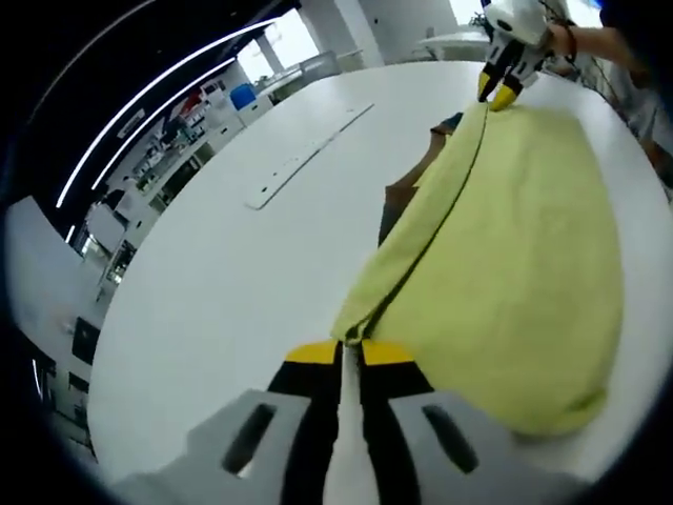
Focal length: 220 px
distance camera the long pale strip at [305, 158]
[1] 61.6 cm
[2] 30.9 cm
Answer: 2
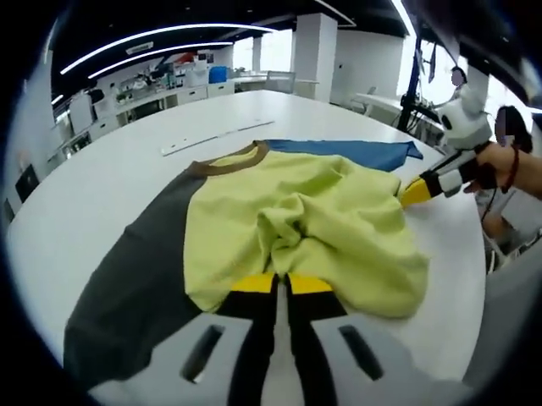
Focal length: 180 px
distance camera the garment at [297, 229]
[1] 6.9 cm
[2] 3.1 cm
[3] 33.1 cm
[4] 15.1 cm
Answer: 4
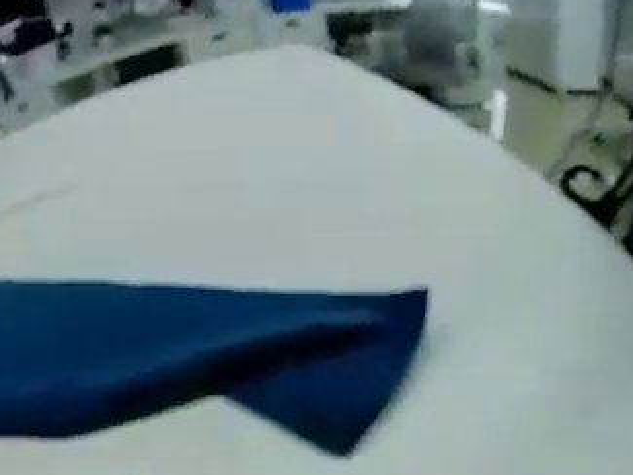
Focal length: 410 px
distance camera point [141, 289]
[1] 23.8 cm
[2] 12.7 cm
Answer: 1
